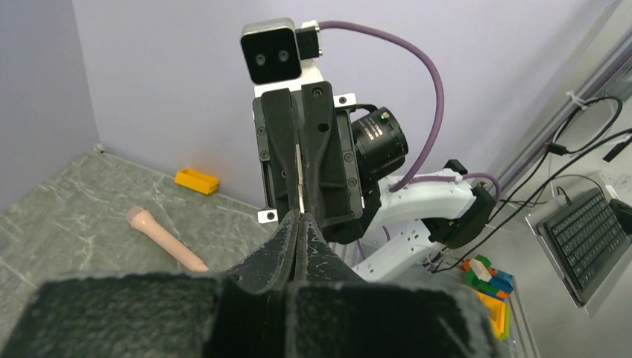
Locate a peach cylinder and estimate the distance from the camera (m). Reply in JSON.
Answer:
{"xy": [166, 240], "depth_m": 0.714}

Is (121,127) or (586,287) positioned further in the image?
(121,127)

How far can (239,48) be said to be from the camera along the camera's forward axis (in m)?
0.675

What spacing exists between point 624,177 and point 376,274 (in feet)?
2.560

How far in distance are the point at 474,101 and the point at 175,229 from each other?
74.2 cm

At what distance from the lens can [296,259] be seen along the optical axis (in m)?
0.091

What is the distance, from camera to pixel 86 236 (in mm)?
700

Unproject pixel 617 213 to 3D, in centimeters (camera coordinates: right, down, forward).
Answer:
(70.1, 7.6, 73.8)

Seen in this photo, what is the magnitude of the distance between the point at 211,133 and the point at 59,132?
0.356 metres

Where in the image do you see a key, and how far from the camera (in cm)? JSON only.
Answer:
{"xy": [298, 175], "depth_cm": 17.8}

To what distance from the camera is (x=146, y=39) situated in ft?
2.310

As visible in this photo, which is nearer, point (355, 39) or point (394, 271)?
point (394, 271)

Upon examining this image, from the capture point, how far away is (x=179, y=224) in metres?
0.793

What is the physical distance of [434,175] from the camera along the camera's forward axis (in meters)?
0.445

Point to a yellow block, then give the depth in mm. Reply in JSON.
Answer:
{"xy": [197, 181], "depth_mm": 873}

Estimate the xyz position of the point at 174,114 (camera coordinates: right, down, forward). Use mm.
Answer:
(-355, -168, 810)

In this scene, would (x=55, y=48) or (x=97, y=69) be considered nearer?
(x=55, y=48)

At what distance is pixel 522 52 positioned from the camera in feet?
2.013

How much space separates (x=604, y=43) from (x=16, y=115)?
1154 millimetres

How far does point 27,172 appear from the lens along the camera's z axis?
2.368 ft
